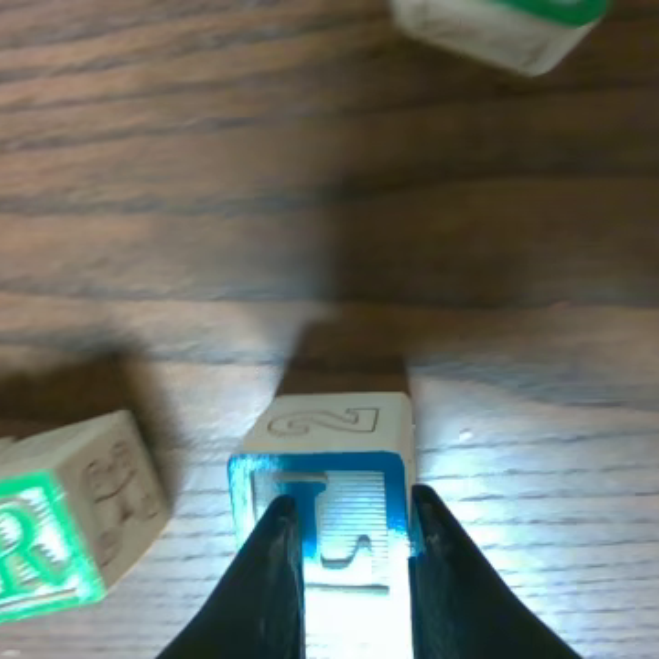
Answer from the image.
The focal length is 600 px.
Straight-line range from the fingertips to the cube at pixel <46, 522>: five centimetres.
